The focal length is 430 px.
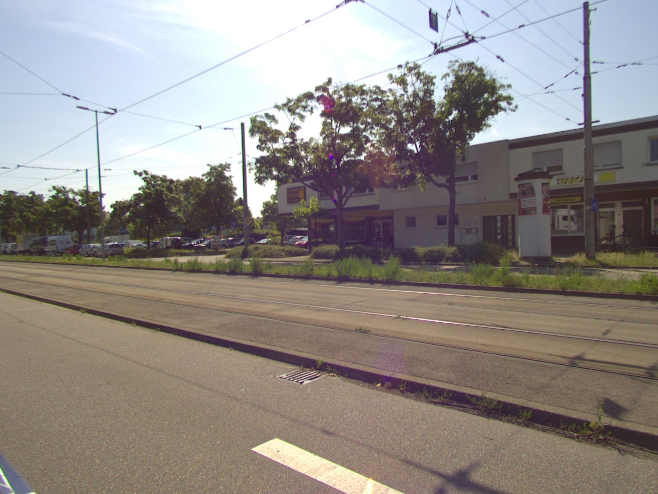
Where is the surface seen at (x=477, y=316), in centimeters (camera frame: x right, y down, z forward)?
(260, 118, 752)

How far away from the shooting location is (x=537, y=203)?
19647 millimetres

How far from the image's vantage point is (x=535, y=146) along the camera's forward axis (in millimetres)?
26031

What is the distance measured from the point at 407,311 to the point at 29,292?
12.9 meters

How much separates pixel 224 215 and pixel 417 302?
41.6m

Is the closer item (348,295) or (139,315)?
(139,315)

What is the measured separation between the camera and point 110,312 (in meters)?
9.67

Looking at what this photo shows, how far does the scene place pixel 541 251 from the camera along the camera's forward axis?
19690mm

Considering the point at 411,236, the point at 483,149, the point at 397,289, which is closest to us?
the point at 397,289

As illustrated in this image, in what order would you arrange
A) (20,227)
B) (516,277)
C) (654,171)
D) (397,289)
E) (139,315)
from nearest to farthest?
(139,315)
(516,277)
(397,289)
(654,171)
(20,227)

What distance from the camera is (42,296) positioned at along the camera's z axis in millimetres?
13306

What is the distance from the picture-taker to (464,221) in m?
31.2

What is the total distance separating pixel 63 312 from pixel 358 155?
854 inches

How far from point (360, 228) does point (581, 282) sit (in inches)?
1377

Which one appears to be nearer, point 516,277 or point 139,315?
point 139,315

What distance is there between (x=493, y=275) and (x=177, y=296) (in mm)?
8685

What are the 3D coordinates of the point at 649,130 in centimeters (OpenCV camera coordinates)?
(1673, -589, 2227)

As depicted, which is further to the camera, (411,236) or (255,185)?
(411,236)

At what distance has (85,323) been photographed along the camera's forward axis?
8.89 m

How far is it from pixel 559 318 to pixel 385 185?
77.9 ft

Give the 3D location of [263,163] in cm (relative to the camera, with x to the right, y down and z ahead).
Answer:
(-396, -493, 2616)

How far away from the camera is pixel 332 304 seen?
9536 mm

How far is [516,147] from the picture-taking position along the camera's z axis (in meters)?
26.8
